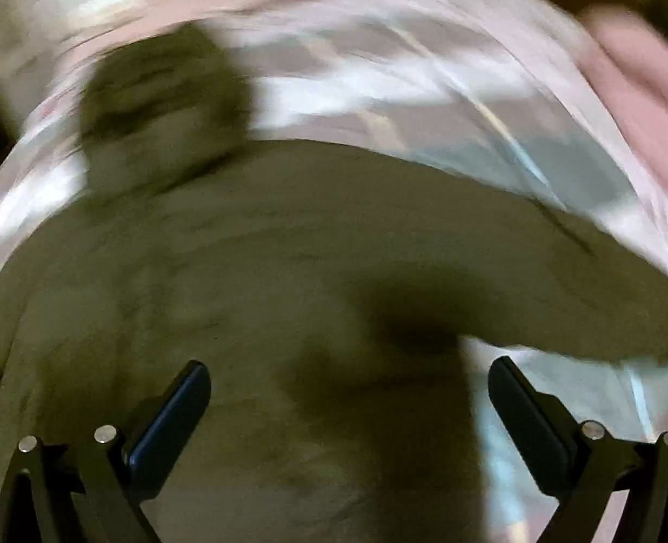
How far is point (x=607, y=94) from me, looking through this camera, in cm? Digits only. 43.5
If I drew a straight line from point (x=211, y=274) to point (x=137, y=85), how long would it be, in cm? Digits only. 33.9
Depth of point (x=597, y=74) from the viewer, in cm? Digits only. 45.6
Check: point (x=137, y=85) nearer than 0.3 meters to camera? no
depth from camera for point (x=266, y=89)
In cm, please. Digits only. 46.4
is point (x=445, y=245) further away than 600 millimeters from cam no
